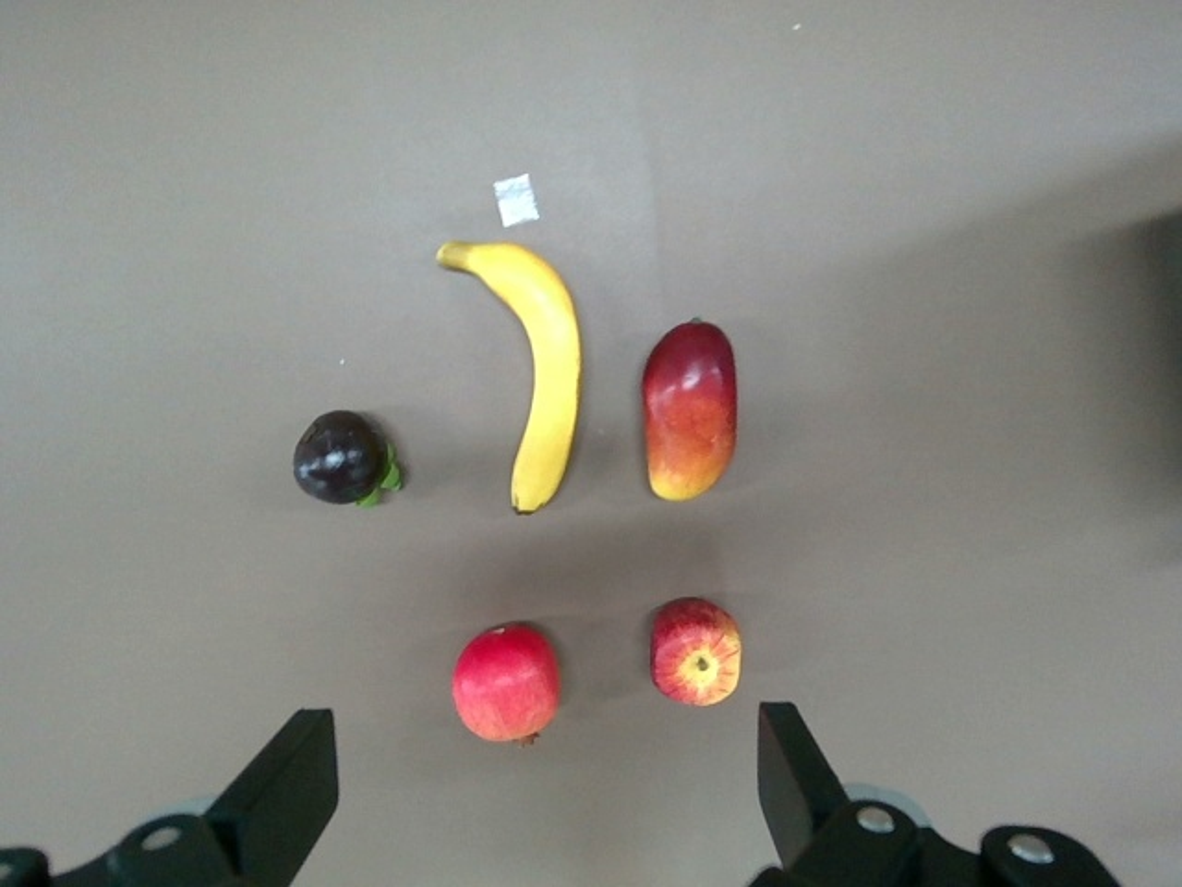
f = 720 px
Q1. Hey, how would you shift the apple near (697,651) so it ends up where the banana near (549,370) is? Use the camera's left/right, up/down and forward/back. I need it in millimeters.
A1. 100 millimetres left, 189 millimetres up, 15 millimetres back

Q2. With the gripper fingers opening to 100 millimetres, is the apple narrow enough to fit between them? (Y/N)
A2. Y

